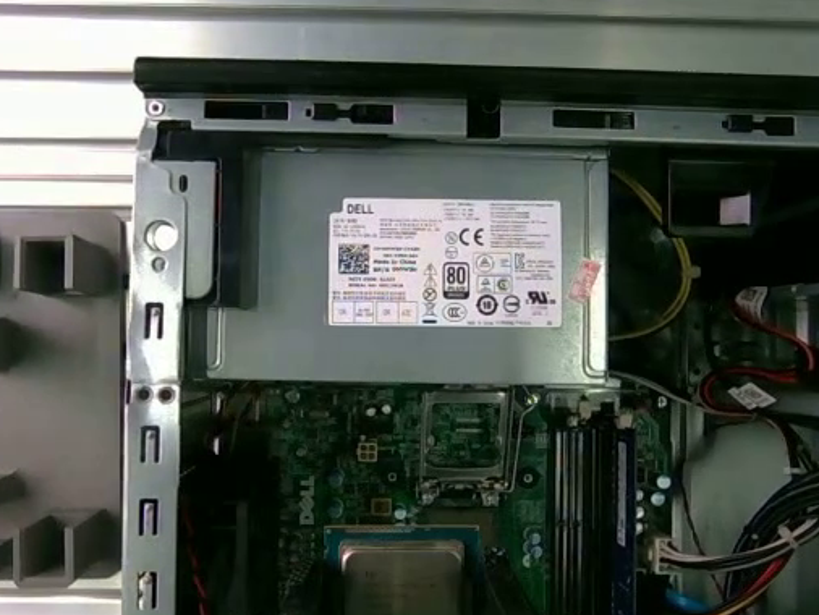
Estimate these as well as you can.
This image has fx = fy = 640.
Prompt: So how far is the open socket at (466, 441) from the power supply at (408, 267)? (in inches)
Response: 6.5 inches

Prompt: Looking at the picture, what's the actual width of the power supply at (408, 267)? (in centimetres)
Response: 7.8 centimetres

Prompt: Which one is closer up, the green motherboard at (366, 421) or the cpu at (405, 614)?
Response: The cpu

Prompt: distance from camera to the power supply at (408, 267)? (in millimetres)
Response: 213 millimetres

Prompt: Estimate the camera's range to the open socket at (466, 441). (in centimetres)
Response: 35.2 centimetres

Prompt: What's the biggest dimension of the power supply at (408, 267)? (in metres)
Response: 0.116 metres

